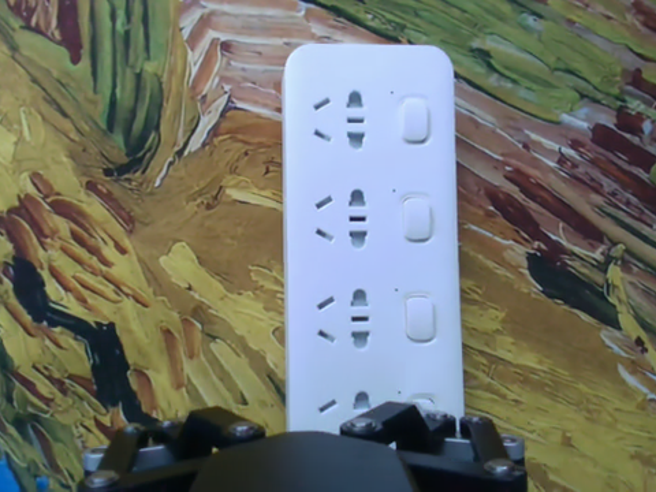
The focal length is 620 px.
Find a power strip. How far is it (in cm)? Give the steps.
Position in the image: (371, 204)
Opposite edges: (285, 238), (456, 235)
Size in pixels = √((456 - 285)² + (238 - 235)²) = 171 px
Physical size ≈ 7.2 cm
Depth = focal length · physical size / size in pixels = 620 · 7.2 / 171 = 26.1 cm
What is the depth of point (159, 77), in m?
0.280
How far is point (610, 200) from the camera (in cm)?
29.8
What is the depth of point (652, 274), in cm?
29.9
